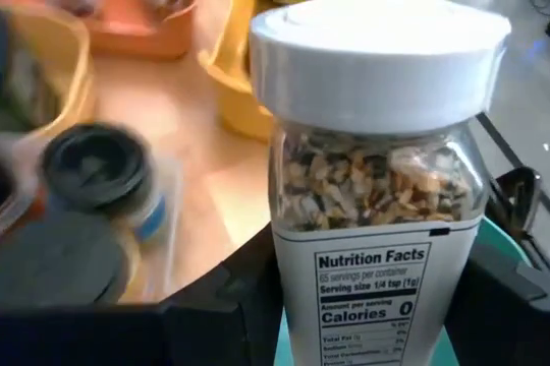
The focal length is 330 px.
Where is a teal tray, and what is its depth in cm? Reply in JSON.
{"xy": [492, 233], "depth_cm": 24.2}
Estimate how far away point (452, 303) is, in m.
0.09
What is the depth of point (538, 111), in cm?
188.9
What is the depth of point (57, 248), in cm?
13.2
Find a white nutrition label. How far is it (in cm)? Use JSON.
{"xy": [370, 278], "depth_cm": 7.1}
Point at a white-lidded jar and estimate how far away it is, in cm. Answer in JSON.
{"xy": [375, 69], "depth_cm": 5.0}
